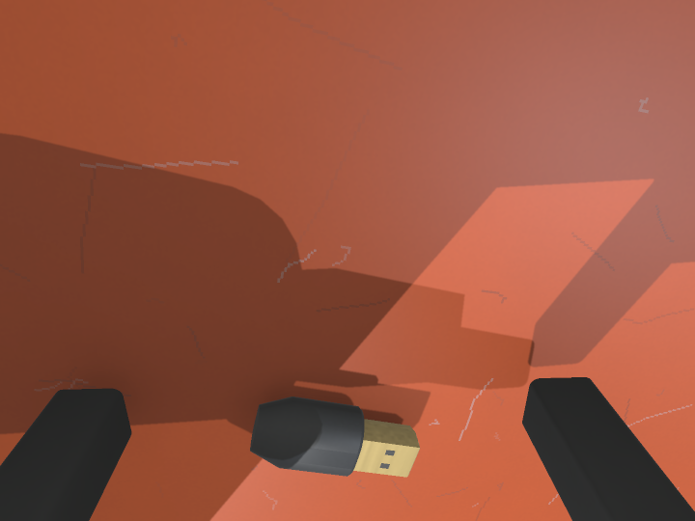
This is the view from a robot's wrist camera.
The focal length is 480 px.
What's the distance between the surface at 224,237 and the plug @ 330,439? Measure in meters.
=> 0.042 meters
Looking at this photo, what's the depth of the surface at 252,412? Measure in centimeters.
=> 9.8 centimeters
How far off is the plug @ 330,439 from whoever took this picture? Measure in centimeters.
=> 9.0 centimeters
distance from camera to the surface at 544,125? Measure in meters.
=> 0.079 meters
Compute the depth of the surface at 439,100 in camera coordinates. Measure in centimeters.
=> 7.6 centimeters
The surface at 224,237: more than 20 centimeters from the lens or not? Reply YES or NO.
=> NO
